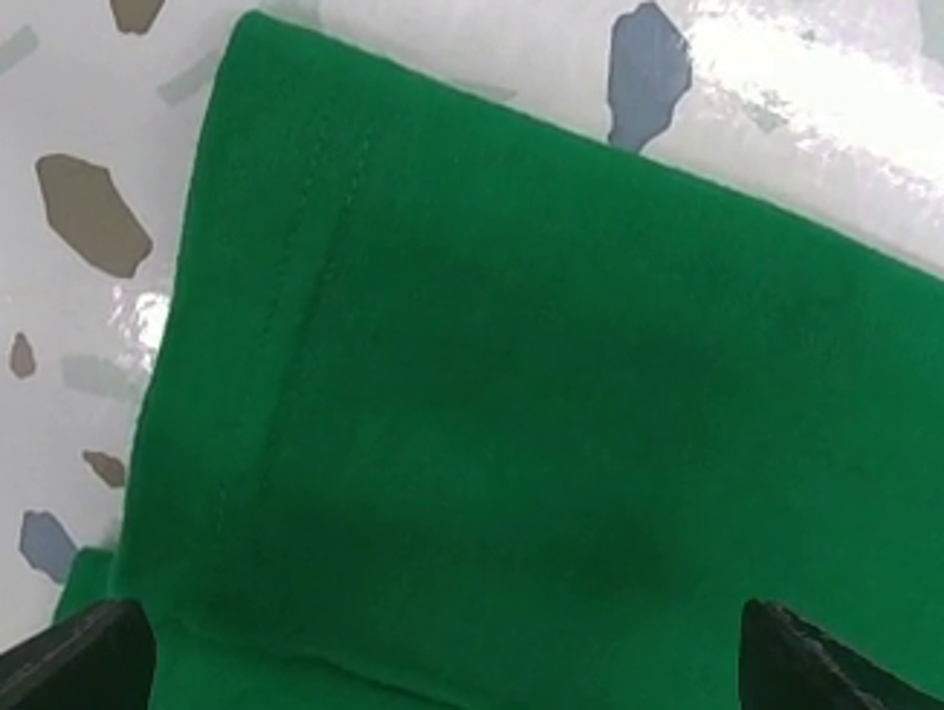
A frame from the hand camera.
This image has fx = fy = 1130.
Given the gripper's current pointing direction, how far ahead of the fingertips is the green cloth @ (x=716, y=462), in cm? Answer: 3.2cm
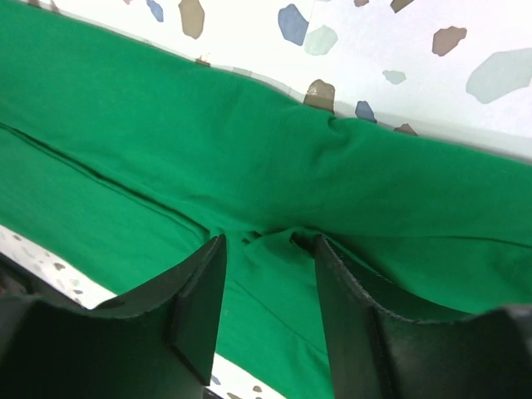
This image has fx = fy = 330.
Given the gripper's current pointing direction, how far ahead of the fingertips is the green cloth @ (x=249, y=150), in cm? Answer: 4.4cm
